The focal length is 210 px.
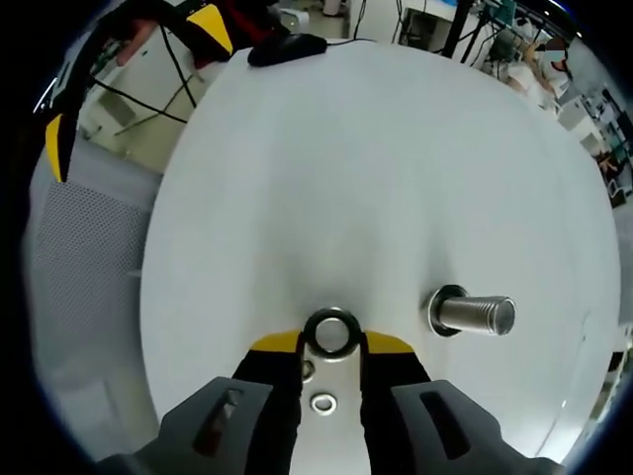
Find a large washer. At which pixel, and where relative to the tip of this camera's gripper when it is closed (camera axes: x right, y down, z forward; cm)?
(331,331), offset (0.1, -0.6, -0.1)

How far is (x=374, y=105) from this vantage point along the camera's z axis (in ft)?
0.560

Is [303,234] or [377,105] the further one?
[377,105]

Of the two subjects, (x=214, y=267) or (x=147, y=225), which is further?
(x=147, y=225)

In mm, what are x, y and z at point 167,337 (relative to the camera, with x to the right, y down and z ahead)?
(-131, 81, 126)

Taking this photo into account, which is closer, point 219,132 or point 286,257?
point 286,257

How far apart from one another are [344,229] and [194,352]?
0.149 metres

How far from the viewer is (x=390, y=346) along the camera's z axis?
82 millimetres

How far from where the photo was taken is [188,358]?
122 millimetres

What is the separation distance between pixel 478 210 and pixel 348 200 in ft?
0.370

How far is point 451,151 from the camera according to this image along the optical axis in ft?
0.510

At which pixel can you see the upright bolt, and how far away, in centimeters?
[474, 313], 7.5 centimeters

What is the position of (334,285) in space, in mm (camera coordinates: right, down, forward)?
(7, 28, 133)

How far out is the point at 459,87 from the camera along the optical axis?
7.25 inches

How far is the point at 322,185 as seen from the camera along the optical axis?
0.150m

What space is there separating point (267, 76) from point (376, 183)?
0.197m

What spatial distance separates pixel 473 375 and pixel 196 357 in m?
0.217

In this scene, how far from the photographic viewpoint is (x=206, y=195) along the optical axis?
0.154 meters

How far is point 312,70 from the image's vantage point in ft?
0.625
